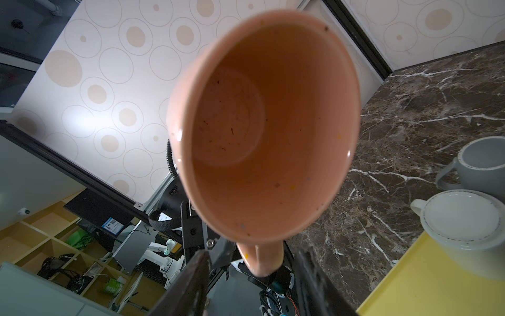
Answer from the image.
- What's the distance from my viewpoint to the handle located at (442,184)? (in cm) Number only.
= 31
- Work out how far left or right the handle located at (442,184) is from the claw. (in cm) Number only. Use signs: + is right.
= +34
